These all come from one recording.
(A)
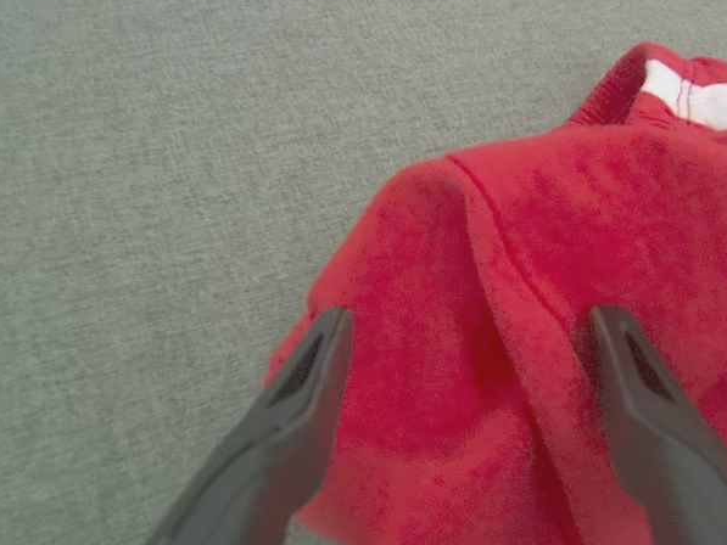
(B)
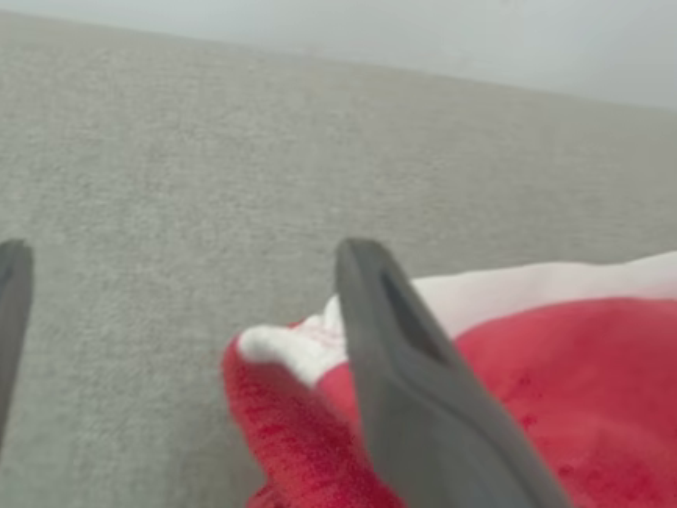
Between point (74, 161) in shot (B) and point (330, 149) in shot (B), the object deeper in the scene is point (330, 149) in shot (B).
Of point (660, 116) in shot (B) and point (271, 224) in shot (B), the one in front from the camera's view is point (271, 224) in shot (B).
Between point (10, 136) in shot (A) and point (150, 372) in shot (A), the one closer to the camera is point (150, 372) in shot (A).
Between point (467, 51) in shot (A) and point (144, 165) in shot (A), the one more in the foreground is point (144, 165) in shot (A).
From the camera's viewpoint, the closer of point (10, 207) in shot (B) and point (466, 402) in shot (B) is point (466, 402) in shot (B).
